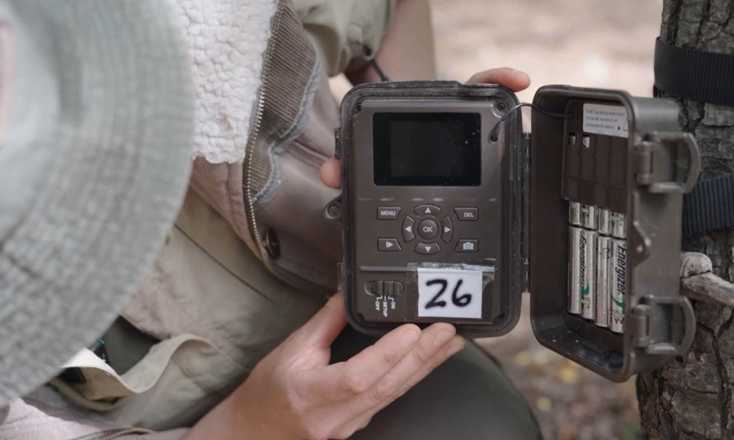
Edge to edge, the trail camera spans nineteen centimetres.
The estimated length of the battery compartment is fourteen centimetres.
The physical length of the aa battery at (618, 284) comes to roughly five centimetres.
